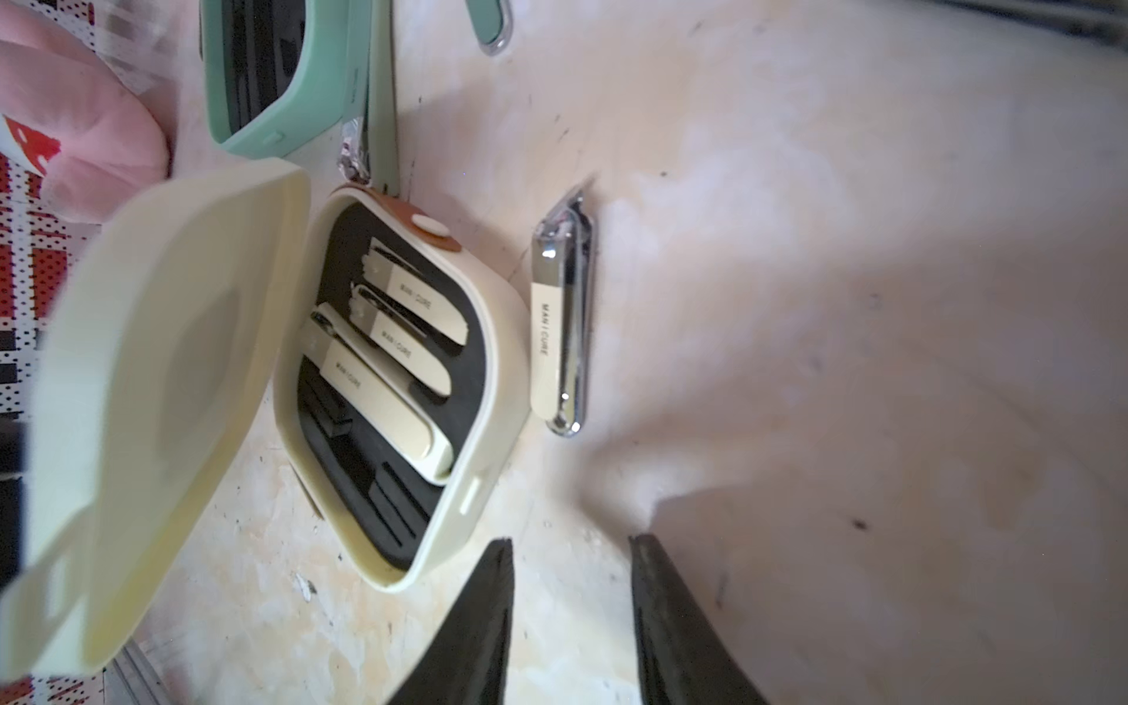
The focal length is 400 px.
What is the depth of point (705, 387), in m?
0.093
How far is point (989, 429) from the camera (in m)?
0.068
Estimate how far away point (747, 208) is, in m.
0.087
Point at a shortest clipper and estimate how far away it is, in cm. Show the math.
Pixel: (566, 233)
Edges: (531, 310), (588, 311)
Size in the image = sqrt((588 - 531)^2 + (311 - 310)^2) = 57 px
True size: about 1.5 cm
Distance = focal length * true size / size in the image = 400 * 1.5 / 57 = 10.5 cm
